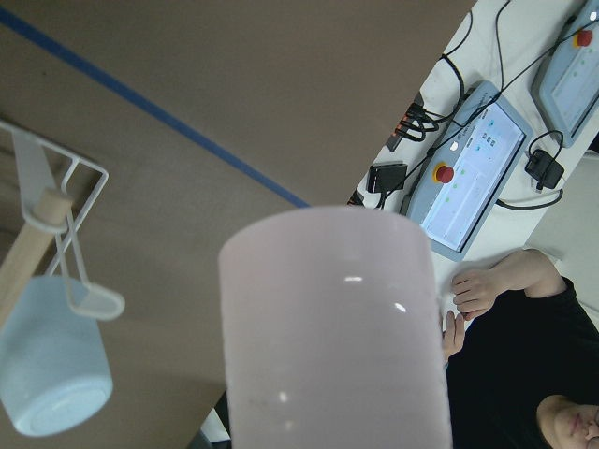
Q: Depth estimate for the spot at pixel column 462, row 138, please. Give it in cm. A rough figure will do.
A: The depth is 73 centimeters.
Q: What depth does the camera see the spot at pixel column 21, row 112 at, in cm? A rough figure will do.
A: Approximately 33 centimeters.
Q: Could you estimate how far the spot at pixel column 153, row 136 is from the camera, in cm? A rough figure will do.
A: Roughly 39 centimeters from the viewpoint.
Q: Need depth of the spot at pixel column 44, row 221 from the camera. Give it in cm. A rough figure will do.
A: Close to 20 centimeters.
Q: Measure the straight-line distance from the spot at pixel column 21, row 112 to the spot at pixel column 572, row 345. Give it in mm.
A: Around 1213 millimeters, point to point.
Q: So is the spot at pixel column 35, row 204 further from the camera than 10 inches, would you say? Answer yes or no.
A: no
